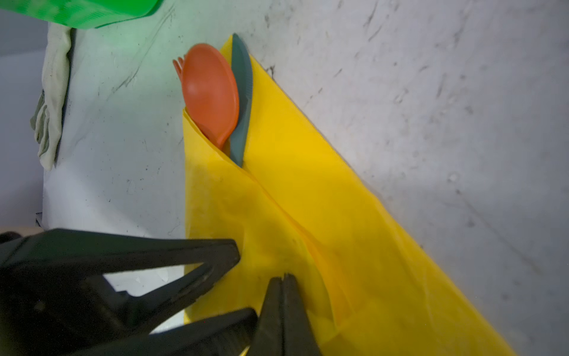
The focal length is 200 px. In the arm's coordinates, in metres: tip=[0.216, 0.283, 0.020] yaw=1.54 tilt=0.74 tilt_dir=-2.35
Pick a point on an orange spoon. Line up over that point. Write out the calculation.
Orange spoon: at (210, 95)
Spot straight below the gripper: (279, 287)
Gap right in the picture: about -0.034 m
Gap up in the picture: about 0.088 m
Picture right, in the arm's axes = (cos(yaw), sin(yaw)) = (cos(1.54), sin(1.54)) = (0.031, 1.000)
Picture up, in the arm's axes = (-sin(yaw), cos(yaw)) = (-1.000, 0.031)
Move = gap right * picture right + gap up * picture up = -0.034 * (0.031, 1.000) + 0.088 * (-1.000, 0.031) = (-0.089, -0.031) m
Target = tip + move = (0.216, 0.283) + (-0.089, -0.031) = (0.127, 0.252) m
Distance to move = sqrt((-0.089)^2 + (-0.031)^2) = 0.094 m
Already lined up (within 0.02 m)? 0.094 >= 0.02, so no
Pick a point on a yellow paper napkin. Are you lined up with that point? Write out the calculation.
Yellow paper napkin: at (307, 200)
Spot straight below the gripper: (279, 287)
Gap right in the picture: about 0.014 m
Gap up in the picture: about 0.038 m
Picture right, in the arm's axes = (cos(yaw), sin(yaw)) = (cos(1.54), sin(1.54)) = (0.031, 1.000)
Picture up, in the arm's axes = (-sin(yaw), cos(yaw)) = (-1.000, 0.031)
Move = gap right * picture right + gap up * picture up = 0.014 * (0.031, 1.000) + 0.038 * (-1.000, 0.031) = (-0.038, 0.015) m
Target = tip + move = (0.216, 0.283) + (-0.038, 0.015) = (0.178, 0.298) m
Distance to move = sqrt((-0.038)^2 + 0.015^2) = 0.041 m
Lined up (within 0.02 m)? 0.041 >= 0.02, so no
